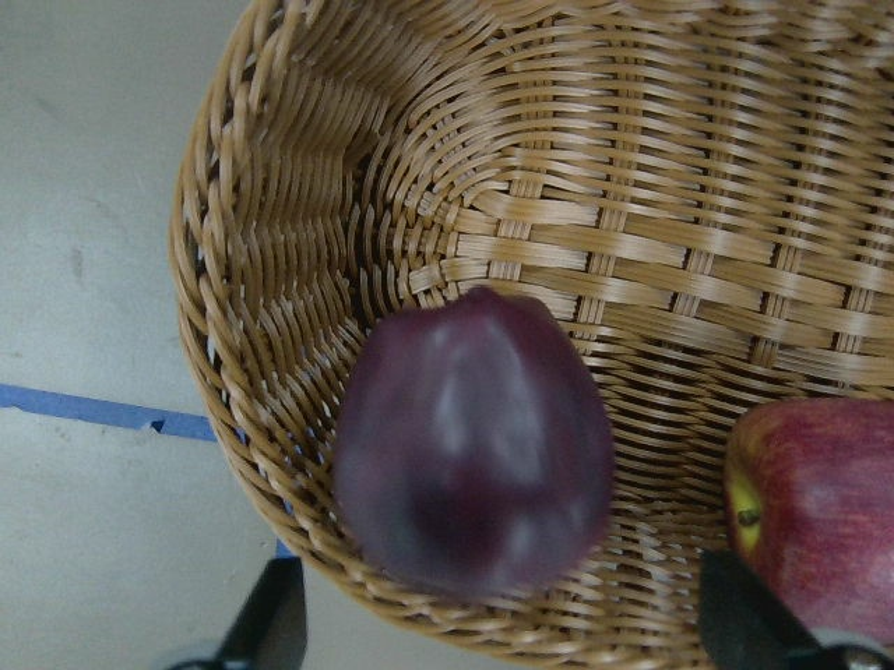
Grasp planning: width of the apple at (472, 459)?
Just about 8.2 cm.

